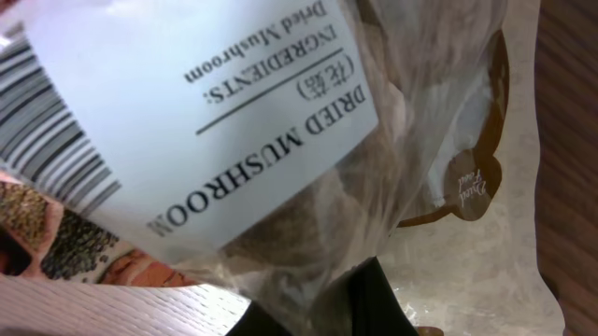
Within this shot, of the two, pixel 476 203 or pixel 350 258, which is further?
pixel 476 203

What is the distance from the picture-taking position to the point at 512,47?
0.09 m

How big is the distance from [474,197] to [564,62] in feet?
0.16

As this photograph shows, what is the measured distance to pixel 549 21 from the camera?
89 mm

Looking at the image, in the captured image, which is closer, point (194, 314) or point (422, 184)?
point (422, 184)

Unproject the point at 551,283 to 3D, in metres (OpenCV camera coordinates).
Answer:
(0.099, 0.045, 0.119)

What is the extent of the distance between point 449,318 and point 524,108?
0.08 m

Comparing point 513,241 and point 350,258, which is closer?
point 350,258

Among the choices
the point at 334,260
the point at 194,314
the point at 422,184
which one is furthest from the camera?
the point at 194,314

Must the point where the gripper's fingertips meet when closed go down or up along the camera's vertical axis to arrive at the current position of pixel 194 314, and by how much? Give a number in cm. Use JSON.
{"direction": "down", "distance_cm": 2.6}

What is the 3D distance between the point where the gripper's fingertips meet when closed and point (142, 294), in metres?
0.07

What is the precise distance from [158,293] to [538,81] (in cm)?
15.6

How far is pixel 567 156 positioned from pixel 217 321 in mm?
145

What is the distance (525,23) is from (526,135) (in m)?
0.03

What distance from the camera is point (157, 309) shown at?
4.91 inches

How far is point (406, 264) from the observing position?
0.10m

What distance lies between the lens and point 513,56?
0.09 meters

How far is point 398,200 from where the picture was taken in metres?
0.09

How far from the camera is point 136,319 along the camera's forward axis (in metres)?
0.13

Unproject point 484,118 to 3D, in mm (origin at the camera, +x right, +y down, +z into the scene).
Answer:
(56, -16, 93)

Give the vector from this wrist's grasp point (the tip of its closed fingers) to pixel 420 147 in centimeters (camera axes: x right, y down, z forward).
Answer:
(3.5, -4.0, -0.8)

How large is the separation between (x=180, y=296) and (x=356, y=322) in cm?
8.7

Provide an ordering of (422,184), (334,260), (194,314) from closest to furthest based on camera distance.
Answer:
1. (334,260)
2. (422,184)
3. (194,314)

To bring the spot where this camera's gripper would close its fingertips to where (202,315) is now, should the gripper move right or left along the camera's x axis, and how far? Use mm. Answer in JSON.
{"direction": "left", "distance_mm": 40}

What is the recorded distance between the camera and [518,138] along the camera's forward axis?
3.86 inches

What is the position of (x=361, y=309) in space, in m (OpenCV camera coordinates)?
(0.012, 0.029, 0.062)

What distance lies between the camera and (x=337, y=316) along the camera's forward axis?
0.232ft
